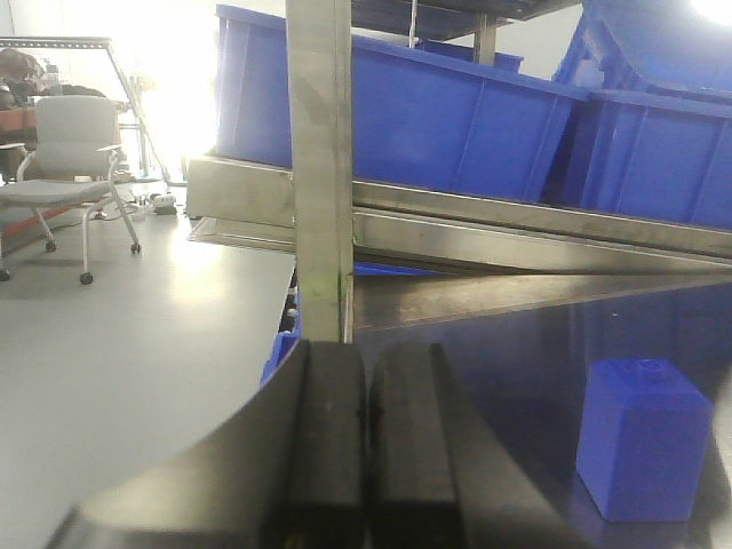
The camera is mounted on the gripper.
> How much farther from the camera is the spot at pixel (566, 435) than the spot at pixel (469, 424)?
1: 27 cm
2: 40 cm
1
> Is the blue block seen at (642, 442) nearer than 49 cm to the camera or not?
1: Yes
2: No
1
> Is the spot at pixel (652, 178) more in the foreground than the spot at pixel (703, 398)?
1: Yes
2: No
2
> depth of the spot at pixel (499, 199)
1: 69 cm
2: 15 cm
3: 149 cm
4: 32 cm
1
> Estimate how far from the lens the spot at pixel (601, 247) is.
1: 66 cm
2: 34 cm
1
